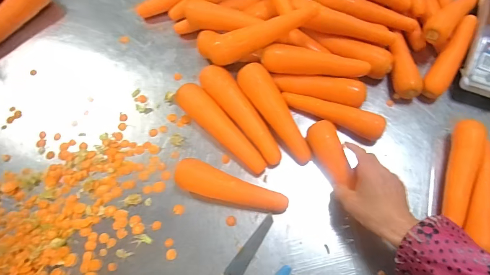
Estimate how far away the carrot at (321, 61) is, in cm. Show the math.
Edges: (260, 58), (370, 66)
True size: about 19.3 cm
Size in pixels = sqrt((370 - 260)^2 + (66 - 58)^2) = 110 px
Focal length: about 310 px
Distance from the camera = focal length * true size / size in pixels = 310 * 19.3 / 110 = 54.4 cm
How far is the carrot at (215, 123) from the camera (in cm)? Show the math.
Edges: (179, 87), (264, 171)
True size: about 20.0 cm
Size in pixels = sqrt((264 - 179)^2 + (171 - 87)^2) = 120 px
Distance from the camera = focal length * true size / size in pixels = 310 * 20.0 / 120 = 51.7 cm
